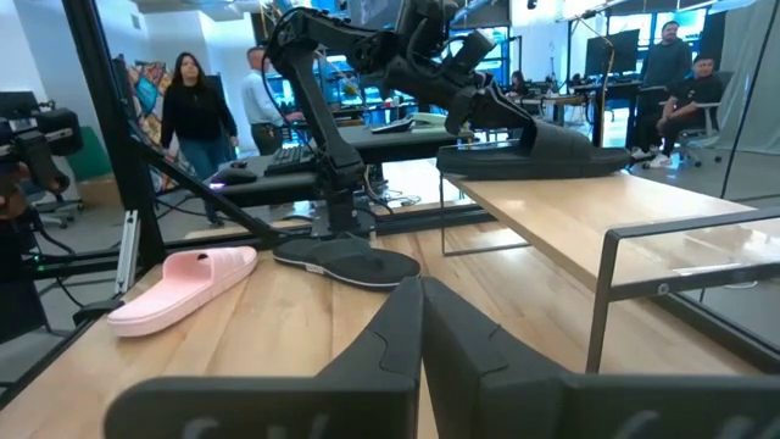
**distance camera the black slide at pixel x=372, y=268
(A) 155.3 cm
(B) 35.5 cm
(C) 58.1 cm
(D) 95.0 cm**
C

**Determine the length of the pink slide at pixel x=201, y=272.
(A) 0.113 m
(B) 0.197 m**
B

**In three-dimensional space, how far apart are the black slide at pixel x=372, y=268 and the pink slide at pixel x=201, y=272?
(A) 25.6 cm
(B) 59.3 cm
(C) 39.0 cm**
A

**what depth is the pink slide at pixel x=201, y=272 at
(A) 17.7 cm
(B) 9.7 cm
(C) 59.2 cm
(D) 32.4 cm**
C

